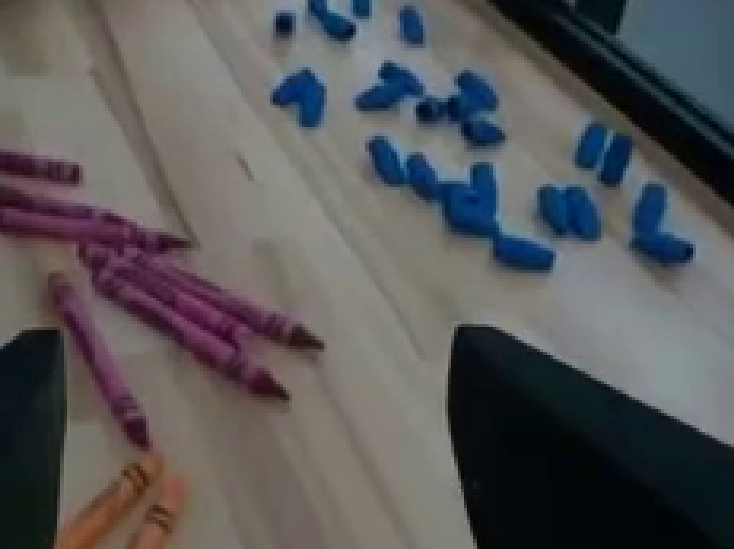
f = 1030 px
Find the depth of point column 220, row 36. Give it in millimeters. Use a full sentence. The estimated depth of point column 220, row 36 from the camera is 564 millimeters.
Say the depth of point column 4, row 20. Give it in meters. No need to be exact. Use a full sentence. Looking through the camera, point column 4, row 20 is about 0.55 meters away.
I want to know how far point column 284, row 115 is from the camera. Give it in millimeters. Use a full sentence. The distance from the camera to point column 284, row 115 is 512 millimeters.
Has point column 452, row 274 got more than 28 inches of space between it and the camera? nope
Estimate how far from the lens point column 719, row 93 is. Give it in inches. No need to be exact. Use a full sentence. In camera coordinates, point column 719, row 93 has a depth of 91 inches.
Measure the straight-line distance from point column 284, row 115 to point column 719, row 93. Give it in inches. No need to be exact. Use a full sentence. Taking depth into account, point column 284, row 115 and point column 719, row 93 are 78 inches apart.
